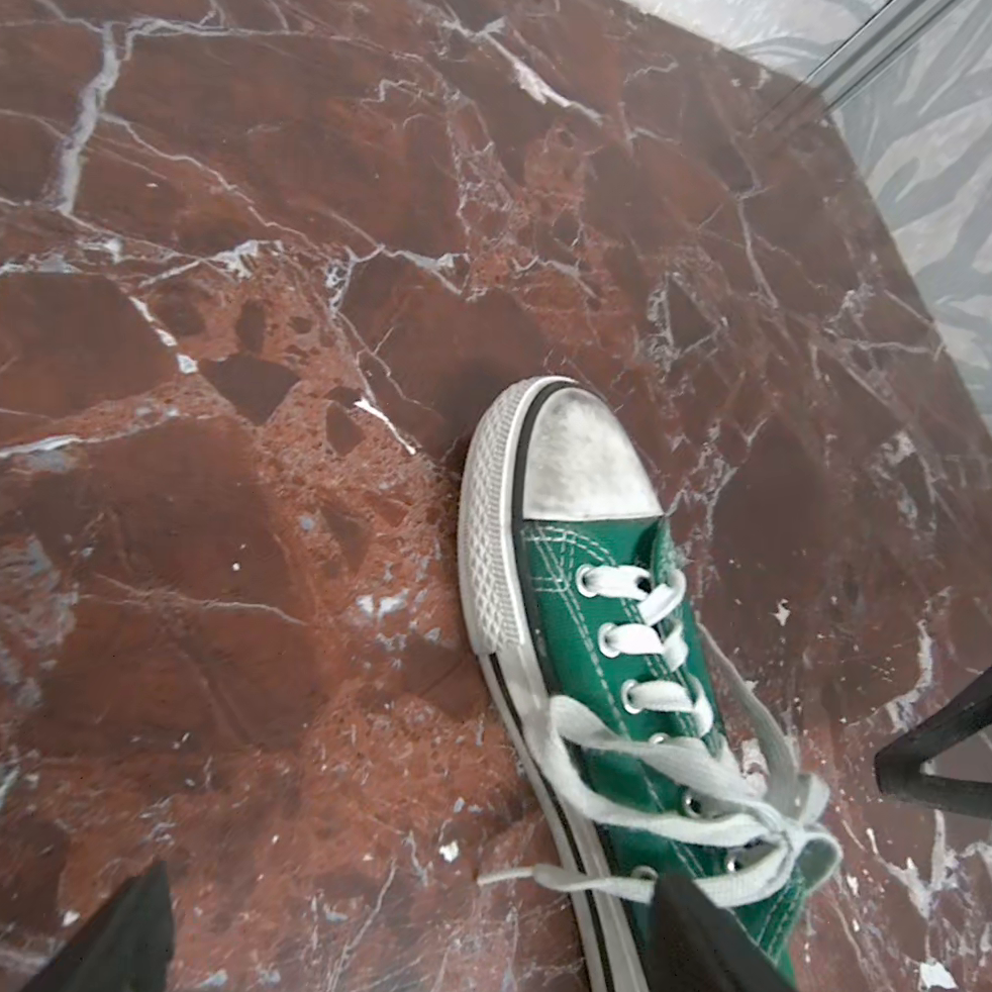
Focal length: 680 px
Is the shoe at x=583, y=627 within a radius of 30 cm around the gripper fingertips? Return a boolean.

True

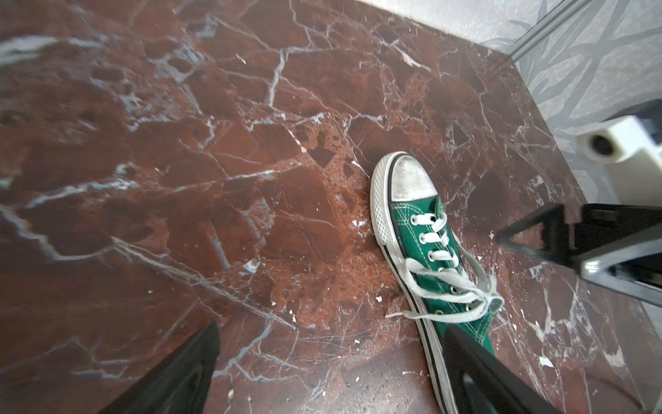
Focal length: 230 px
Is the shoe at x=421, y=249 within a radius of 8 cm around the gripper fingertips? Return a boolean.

False

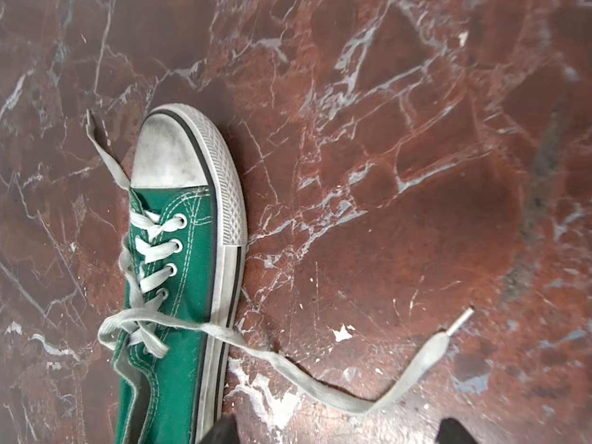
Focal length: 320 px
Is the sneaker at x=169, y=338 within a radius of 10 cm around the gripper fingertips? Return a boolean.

False

